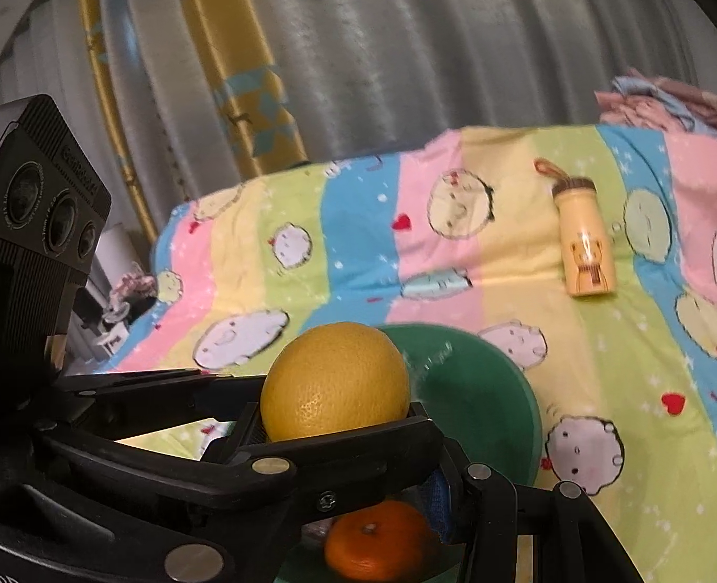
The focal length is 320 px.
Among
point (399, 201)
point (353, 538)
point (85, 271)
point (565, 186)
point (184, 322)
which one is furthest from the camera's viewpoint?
point (184, 322)

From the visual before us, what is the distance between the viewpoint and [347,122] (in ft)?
2.622

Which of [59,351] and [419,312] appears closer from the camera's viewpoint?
[59,351]

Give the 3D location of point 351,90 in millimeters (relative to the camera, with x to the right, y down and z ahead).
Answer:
(-8, -549, 761)

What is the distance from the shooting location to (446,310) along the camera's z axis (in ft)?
1.268

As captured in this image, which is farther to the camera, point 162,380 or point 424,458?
point 162,380

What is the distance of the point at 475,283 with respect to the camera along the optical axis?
17.06 inches

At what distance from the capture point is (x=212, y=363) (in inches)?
16.63

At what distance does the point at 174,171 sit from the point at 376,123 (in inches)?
27.75

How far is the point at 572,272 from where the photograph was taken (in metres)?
0.321

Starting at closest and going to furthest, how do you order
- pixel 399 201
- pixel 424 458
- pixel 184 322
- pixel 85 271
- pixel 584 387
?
pixel 424 458 → pixel 85 271 → pixel 584 387 → pixel 399 201 → pixel 184 322

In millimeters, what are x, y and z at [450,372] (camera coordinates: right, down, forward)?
(70, 60, 231)

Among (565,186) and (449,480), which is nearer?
(449,480)

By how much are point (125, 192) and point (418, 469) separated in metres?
1.455

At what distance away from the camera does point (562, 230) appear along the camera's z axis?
0.341 m

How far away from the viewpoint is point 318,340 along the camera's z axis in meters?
0.105

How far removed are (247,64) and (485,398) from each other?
1030 mm

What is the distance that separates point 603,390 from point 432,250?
28.6 centimetres

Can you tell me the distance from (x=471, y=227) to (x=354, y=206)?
0.579 ft

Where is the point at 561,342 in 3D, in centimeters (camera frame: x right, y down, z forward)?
(20.9, 4.5, 28.1)

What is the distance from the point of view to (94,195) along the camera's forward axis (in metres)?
0.090

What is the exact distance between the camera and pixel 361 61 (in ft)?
2.369

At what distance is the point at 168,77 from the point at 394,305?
108.2 cm
